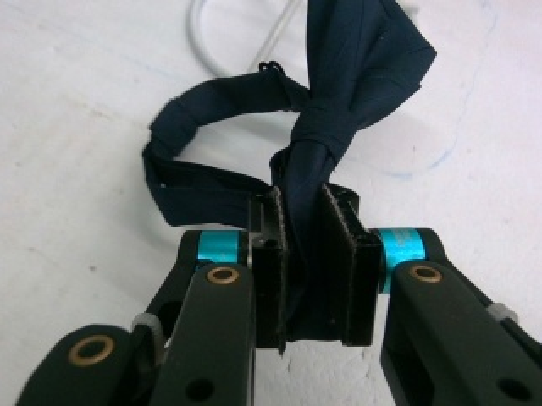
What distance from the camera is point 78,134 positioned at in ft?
0.576

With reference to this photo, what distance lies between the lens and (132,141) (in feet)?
0.578

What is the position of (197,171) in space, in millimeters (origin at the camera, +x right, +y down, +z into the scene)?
(-29, -12, 144)

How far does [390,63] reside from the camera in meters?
0.128

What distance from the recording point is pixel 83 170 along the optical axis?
167 millimetres

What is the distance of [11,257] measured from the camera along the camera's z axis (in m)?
0.145

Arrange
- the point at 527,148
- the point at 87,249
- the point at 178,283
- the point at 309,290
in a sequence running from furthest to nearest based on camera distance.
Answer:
the point at 527,148 → the point at 87,249 → the point at 309,290 → the point at 178,283

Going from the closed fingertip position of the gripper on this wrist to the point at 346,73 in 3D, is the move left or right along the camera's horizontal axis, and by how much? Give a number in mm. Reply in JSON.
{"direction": "right", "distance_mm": 19}

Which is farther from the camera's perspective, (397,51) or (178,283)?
(397,51)

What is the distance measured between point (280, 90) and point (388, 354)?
0.110m

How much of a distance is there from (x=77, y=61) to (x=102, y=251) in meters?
0.115

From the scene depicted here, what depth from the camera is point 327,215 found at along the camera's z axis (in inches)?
3.84

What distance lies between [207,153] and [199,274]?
0.114 metres

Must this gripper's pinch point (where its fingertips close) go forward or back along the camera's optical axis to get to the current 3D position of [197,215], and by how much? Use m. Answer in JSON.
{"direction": "forward", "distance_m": 0.034}

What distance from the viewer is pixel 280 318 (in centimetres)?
8.2

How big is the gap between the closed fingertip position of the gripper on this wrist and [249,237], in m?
0.032

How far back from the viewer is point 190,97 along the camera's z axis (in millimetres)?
163

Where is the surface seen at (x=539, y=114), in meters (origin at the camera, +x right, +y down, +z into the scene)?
(0.149, -0.050, 0.207)

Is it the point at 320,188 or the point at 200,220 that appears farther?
the point at 200,220

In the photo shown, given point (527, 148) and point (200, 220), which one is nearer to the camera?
point (200, 220)

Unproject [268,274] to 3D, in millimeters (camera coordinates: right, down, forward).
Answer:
(-1, 15, 79)

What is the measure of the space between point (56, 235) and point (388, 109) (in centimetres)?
14.0

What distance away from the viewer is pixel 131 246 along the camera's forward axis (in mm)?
151

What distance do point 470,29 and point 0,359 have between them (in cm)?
30.1

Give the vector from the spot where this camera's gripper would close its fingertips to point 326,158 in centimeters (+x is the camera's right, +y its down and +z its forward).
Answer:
(1.1, -2.0, 0.0)

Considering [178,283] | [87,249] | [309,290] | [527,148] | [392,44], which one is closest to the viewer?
[178,283]

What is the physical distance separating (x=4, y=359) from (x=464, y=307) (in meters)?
0.148
